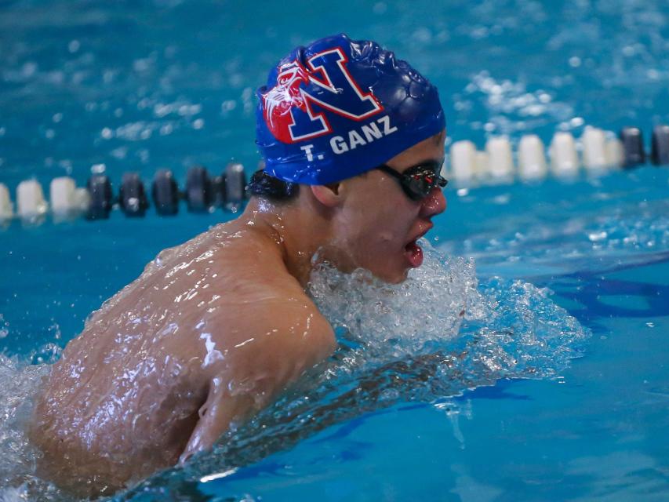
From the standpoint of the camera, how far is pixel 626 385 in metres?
4.69

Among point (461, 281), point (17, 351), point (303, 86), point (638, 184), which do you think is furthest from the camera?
point (638, 184)

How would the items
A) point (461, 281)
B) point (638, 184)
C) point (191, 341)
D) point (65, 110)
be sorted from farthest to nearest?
point (65, 110)
point (638, 184)
point (461, 281)
point (191, 341)

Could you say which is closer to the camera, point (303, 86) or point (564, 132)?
point (303, 86)

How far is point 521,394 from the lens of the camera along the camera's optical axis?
15.4ft

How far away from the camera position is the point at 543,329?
5.49 meters

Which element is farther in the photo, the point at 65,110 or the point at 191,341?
the point at 65,110

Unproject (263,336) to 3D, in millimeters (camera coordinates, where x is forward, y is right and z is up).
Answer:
(3600, -147, -176)

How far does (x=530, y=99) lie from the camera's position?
13.6 meters

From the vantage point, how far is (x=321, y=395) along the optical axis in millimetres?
4332

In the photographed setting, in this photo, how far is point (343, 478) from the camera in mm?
4047

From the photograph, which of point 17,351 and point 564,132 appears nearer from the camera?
point 17,351

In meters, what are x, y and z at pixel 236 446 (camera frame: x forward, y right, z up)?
(3.85, -0.22, -0.43)

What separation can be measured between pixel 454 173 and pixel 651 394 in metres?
6.49

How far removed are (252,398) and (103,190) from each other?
22.6ft

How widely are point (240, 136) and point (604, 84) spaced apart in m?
2.93

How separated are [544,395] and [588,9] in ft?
37.5

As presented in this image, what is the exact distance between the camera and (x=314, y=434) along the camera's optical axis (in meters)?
4.29

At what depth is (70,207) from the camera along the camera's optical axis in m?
10.4

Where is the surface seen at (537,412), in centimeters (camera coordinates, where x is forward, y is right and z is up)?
(448, 52, -41)

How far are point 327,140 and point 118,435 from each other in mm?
1166

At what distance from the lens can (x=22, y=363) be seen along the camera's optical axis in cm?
634

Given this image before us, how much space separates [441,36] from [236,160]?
12.4 feet
